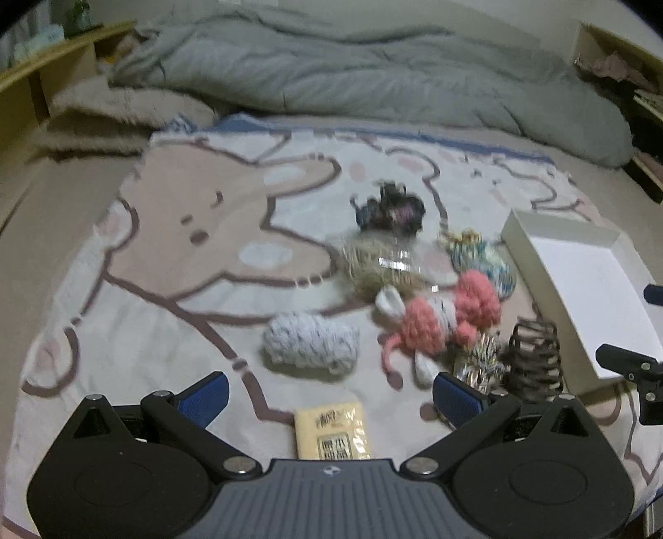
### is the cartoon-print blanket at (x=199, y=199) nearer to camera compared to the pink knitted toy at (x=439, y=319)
no

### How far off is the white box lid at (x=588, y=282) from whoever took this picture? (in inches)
The camera is 14.4 inches from the white box lid at (x=588, y=282).

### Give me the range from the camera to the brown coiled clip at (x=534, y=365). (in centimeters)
Looks like 24.5 centimeters.

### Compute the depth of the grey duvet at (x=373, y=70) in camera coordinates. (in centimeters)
It's about 62.7 centimeters away.

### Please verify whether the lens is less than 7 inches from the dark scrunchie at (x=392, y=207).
no

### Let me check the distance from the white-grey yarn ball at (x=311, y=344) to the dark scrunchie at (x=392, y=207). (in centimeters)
I'd say 19.1 centimeters.

